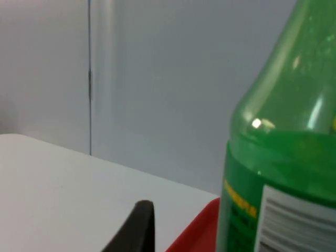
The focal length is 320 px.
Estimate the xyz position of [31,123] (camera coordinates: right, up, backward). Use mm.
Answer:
(-251, 21, -598)

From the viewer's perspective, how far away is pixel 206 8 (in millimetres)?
371

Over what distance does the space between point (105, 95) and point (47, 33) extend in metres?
0.15

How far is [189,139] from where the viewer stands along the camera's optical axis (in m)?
0.42

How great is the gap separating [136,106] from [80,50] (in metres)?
0.13

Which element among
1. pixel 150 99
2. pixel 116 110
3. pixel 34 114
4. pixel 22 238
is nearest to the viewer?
pixel 22 238

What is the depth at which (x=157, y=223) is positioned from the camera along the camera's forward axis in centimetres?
34.6

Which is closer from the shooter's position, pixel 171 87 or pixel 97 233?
pixel 97 233

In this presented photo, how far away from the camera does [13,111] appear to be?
61.9cm

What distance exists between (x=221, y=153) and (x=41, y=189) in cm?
23.3

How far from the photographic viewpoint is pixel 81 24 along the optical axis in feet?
1.57

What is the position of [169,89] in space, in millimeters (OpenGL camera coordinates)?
(3, 60, -419)

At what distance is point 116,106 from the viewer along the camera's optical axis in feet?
1.56

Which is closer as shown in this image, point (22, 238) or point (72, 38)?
point (22, 238)

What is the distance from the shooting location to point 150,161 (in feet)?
1.51

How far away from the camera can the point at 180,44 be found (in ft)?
1.31

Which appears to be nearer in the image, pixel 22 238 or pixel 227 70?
pixel 22 238

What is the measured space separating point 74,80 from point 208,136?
0.800 feet

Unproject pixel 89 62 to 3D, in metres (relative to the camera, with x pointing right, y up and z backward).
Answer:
(-0.118, 0.111, -0.486)

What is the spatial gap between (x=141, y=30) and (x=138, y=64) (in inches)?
1.77

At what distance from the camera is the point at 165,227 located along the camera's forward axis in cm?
34.0

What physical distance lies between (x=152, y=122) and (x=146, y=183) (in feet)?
0.28

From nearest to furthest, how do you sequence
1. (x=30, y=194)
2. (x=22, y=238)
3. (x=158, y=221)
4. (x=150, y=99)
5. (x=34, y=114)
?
(x=22, y=238) → (x=158, y=221) → (x=30, y=194) → (x=150, y=99) → (x=34, y=114)
